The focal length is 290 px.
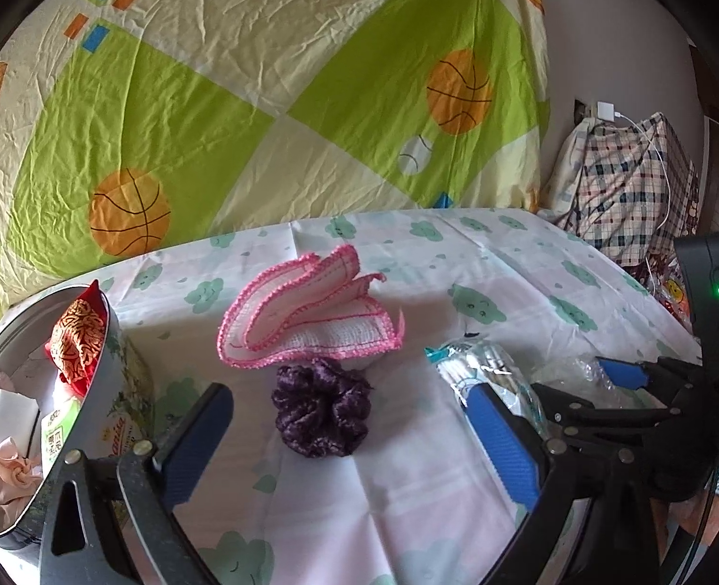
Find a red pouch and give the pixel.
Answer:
(77, 340)

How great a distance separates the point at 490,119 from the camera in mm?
407

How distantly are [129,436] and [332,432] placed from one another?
0.12m

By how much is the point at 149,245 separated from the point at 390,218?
380 millimetres

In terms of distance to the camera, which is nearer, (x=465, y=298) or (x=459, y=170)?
(x=465, y=298)

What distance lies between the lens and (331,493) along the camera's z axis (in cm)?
12.3

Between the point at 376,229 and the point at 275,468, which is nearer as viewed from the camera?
the point at 275,468

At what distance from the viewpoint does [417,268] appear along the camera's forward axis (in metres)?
0.31

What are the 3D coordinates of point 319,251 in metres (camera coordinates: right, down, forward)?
(-0.049, -0.050, 0.346)

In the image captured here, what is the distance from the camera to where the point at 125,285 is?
29.9 centimetres

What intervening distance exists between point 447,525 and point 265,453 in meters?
0.11

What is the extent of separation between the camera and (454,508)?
0.11 meters

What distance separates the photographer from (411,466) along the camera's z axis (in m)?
0.14

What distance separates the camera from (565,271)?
0.31m

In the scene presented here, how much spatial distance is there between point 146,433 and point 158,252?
0.33 metres

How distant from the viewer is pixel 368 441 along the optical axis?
150 mm

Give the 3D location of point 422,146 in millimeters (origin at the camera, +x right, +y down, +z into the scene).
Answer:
(103, -235, 415)

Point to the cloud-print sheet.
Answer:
[498, 274]

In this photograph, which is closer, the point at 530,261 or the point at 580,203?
the point at 530,261
